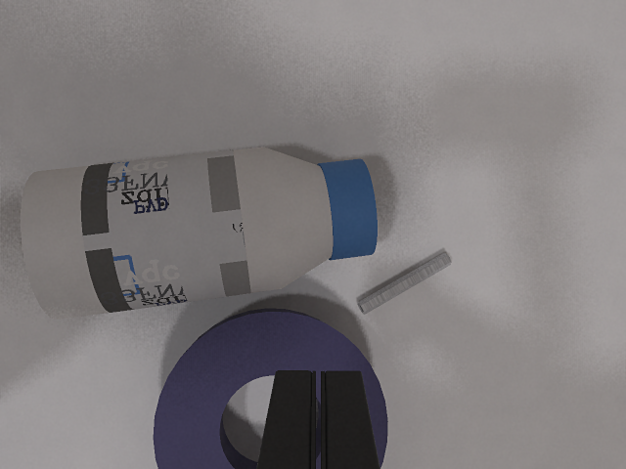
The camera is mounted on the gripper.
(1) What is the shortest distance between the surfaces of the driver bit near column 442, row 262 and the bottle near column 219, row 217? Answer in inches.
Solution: roughly 0.8 inches
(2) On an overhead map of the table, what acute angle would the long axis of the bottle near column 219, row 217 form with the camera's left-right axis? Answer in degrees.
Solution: roughly 8 degrees
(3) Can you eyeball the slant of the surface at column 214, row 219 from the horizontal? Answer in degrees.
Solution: roughly 1 degree
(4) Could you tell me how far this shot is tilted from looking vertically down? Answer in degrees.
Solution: roughly 8 degrees
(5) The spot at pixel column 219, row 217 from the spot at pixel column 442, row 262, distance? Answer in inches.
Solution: roughly 3.3 inches
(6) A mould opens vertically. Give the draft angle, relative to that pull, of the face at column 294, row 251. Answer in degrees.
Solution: roughly 47 degrees
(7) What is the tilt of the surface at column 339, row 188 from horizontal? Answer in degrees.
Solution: roughly 19 degrees
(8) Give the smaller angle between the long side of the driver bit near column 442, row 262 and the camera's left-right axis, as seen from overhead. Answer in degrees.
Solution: roughly 29 degrees
